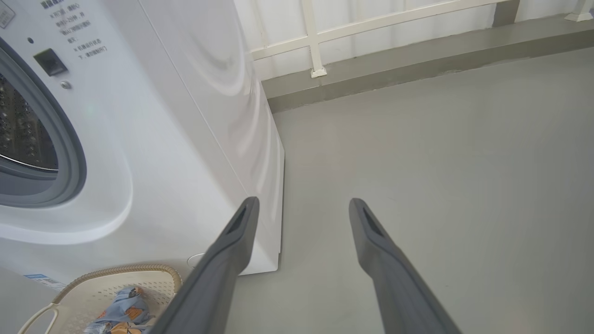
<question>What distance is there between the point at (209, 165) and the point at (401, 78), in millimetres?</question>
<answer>925</answer>
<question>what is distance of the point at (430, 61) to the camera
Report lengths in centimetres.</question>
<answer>89.6</answer>
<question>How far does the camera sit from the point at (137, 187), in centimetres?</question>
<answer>29.2</answer>
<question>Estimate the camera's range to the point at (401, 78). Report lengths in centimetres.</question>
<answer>93.9</answer>
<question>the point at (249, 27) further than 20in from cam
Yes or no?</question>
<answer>Yes.</answer>
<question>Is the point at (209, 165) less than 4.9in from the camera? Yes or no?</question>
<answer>No.</answer>
